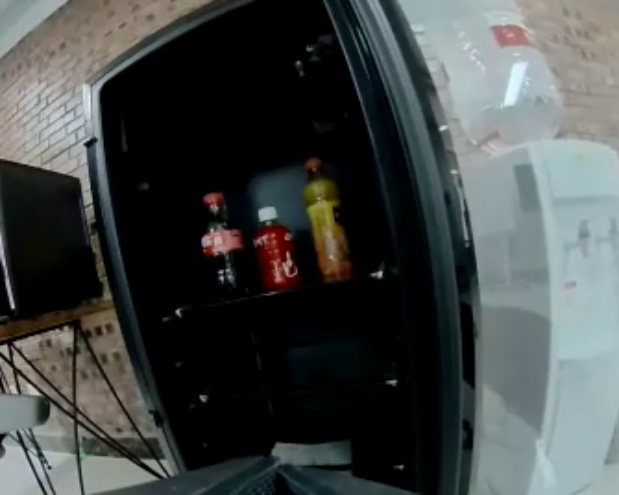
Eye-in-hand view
Which is more close to camera, the spot at pixel [58, 141] or the cola bottle? Reply in plain English. Answer: In the comparison between the spot at pixel [58, 141] and the cola bottle, the closer to the camera is the cola bottle.
Any idea how far the spot at pixel [388, 226] is from the yellow bottle located at [326, 222]? Roughly is fine. Reply in plain English. Answer: The distance from the spot at pixel [388, 226] to the yellow bottle located at [326, 222] is 9 in.
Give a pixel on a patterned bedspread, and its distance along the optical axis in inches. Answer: I'd need a view that shows the patterned bedspread, and this one doesn't.
How far is the spot at pixel [60, 381] from me, looking through this camera? Roughly is fine. Reply in plain English. Answer: From where the picture was taken, the spot at pixel [60, 381] is about 38 in away.
Can you measure the spot at pixel [400, 89] to the red bottle located at [276, 250]? Roughly is fine. Reply in plain English. Answer: Measured in 3D, the distance from the spot at pixel [400, 89] to the red bottle located at [276, 250] is 12 in.
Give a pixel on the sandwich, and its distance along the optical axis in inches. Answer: I can't find the sandwich in this picture.
